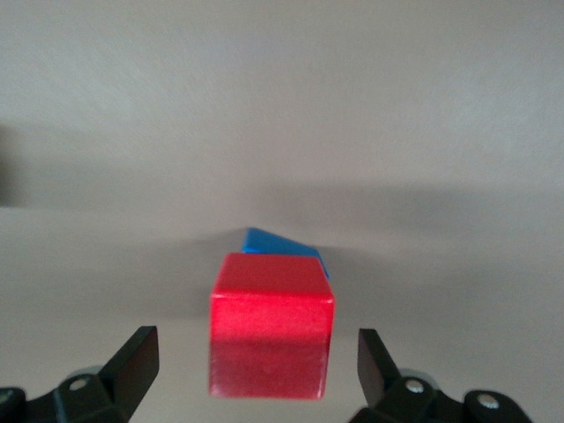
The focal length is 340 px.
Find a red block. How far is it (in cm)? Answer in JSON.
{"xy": [273, 301], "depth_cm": 13.4}
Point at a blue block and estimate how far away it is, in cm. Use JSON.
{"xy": [259, 241], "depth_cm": 21.3}
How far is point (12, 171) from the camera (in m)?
0.210
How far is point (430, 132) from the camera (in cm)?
21.4
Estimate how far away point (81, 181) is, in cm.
21.3
